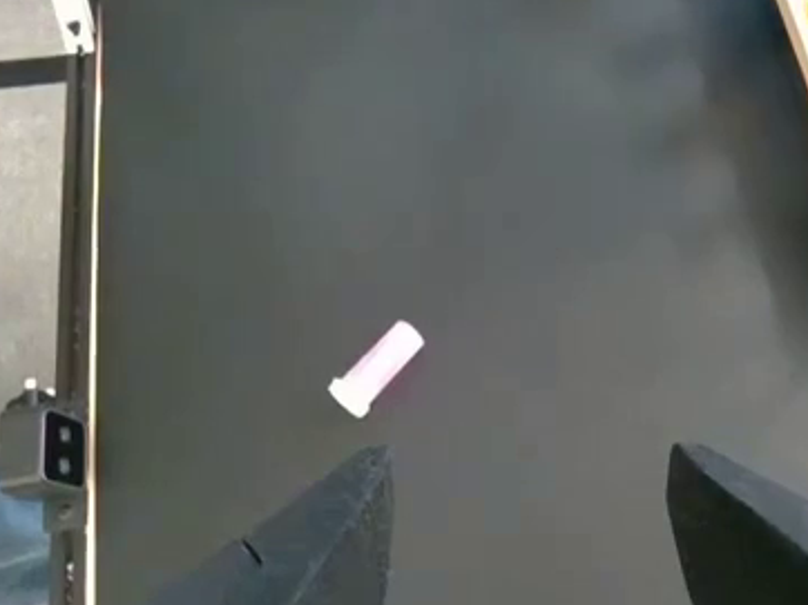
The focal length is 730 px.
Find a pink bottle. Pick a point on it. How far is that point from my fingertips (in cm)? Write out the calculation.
Where the fingertips would meet: at (549, 483), depth ≈ 10.9 cm
Pink bottle: at (387, 356), depth ≈ 45.7 cm
Forward = object depth - fingertip depth = 45.7 - 10.9 = 34.8 cm
Right of the fingertips ≈ -6.8 cm
Down from the fingertips ≈ -2.0 cm
Total distance = √(forward² + right² + down²) = √(34.8² + (-6.8)² + (-2.0)²) = 35.5 cm
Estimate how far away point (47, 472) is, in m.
0.392
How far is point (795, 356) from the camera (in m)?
0.490
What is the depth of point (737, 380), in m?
0.482
